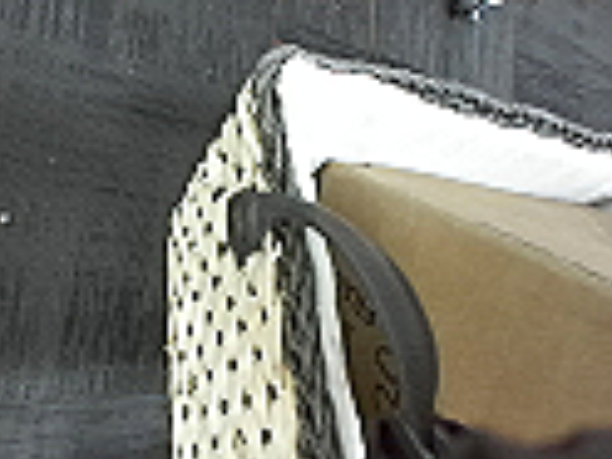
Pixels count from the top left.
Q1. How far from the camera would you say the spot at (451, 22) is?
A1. Close to 38.4in.

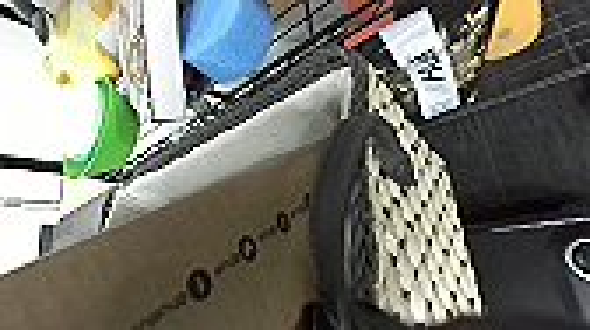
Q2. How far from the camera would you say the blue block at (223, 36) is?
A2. Close to 13.8in.

